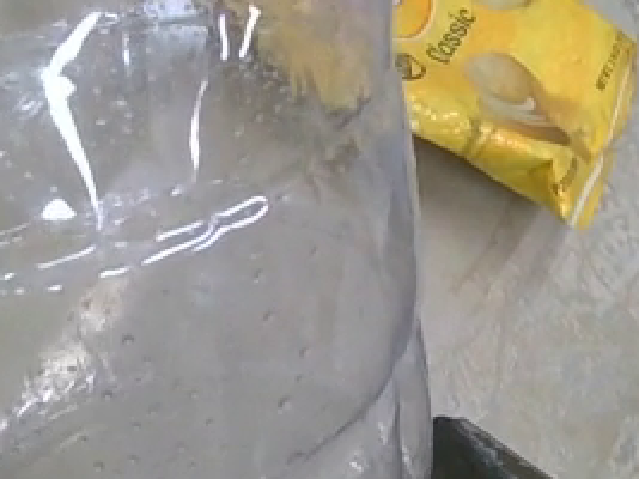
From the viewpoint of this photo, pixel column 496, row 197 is 47.8 cm away.
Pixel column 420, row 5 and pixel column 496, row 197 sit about 10.4 cm from each other.
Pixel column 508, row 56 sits 48.4 cm from the camera.
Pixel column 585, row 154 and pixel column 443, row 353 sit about 12.0 cm from each other.
